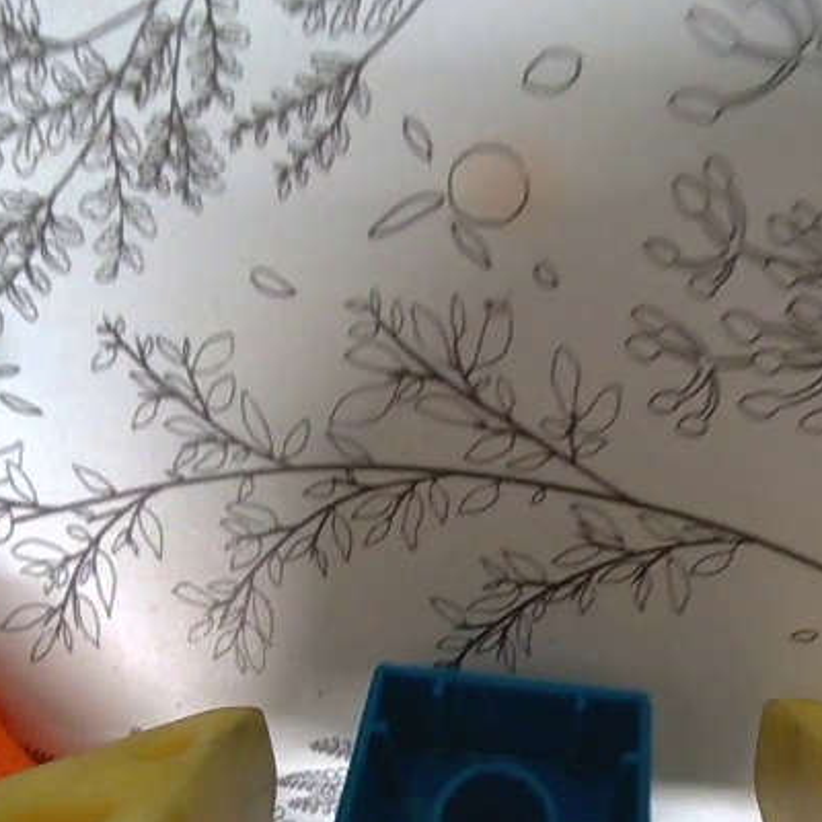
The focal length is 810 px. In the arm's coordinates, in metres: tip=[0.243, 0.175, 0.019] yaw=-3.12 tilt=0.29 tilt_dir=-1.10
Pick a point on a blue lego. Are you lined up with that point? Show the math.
Blue lego: pixel (496, 794)
Spot straight below the gripper: (515, 740)
Offset right in the image ≈ -0.002 m
Offset up in the image ≈ -0.003 m
Image right, in the arm's axes = (cos(yaw), sin(yaw)) = (cos(-3.12), sin(-3.12)) = (-1.000, -0.022)
Image up, in the arm's axes = (-sin(yaw), cos(yaw)) = (0.022, -1.000)
Move = offset right · image right + offset up · image up = -0.002 · (-1.000, -0.022) + (-0.003) · (0.022, -1.000) = (0.002, 0.003) m
Goal = tip + move = (0.243, 0.175) + (0.002, 0.003) = (0.245, 0.178) m
Distance to move = √(0.002² + 0.003²) = 0.004 m
Lined up (within 0.02 m)? 0.004 < 0.02, so yes
